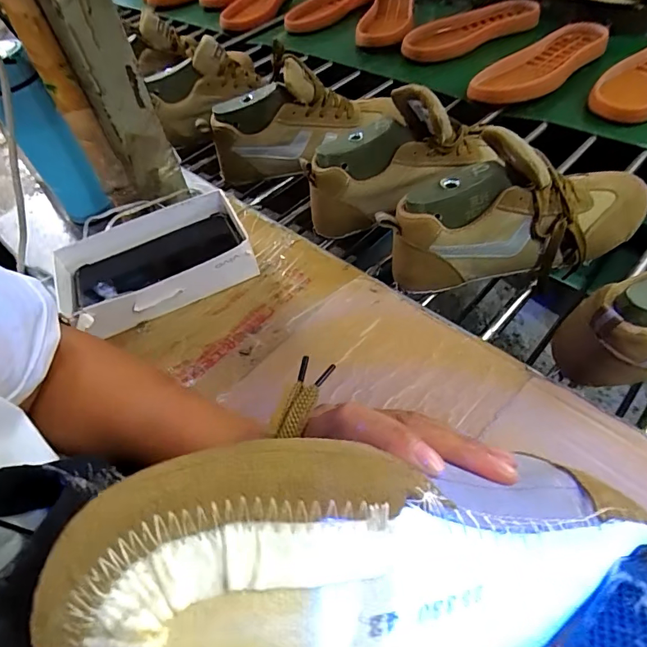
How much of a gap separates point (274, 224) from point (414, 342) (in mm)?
233

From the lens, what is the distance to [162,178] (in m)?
0.49

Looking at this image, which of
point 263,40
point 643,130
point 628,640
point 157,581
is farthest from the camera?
point 263,40

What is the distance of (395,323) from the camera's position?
0.41 m

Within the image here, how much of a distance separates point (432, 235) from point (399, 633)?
33.8cm

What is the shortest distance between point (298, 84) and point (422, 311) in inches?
13.85

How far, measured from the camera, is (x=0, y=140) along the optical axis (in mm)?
715

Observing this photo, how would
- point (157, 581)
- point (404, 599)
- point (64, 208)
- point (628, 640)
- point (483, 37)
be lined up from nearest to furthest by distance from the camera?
point (157, 581)
point (404, 599)
point (628, 640)
point (64, 208)
point (483, 37)

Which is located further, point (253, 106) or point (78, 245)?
point (253, 106)

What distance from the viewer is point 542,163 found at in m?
0.42

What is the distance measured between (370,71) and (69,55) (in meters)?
0.59

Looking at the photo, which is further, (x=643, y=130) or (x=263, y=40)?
(x=263, y=40)

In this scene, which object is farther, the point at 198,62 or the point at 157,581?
the point at 198,62

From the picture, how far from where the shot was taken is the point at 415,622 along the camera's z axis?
0.502 feet

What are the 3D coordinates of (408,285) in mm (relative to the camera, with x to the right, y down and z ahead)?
(90, -41, 473)

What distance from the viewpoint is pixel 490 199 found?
423mm

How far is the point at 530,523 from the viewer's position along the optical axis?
18.5cm

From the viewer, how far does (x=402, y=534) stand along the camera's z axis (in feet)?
0.48

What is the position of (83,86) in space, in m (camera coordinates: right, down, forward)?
(-0.231, -0.228, 0.418)

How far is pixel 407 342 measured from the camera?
15.46 inches

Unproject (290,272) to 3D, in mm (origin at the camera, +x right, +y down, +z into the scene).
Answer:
(-36, -55, 472)

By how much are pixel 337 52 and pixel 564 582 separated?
1001 millimetres

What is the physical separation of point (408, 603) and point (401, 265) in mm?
356
